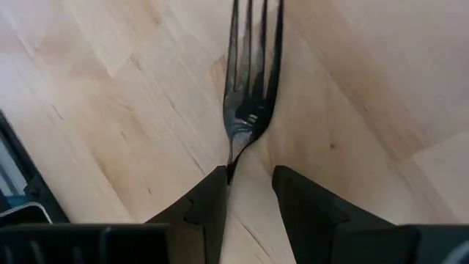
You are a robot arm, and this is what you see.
### Which way should you move, and how far in each direction, so you point directly at the dark fork at 248,100 (m)?
0.004 metres left, then 0.034 metres up

### depth from camera for the dark fork at 248,100
(Unit: m)
0.095 metres

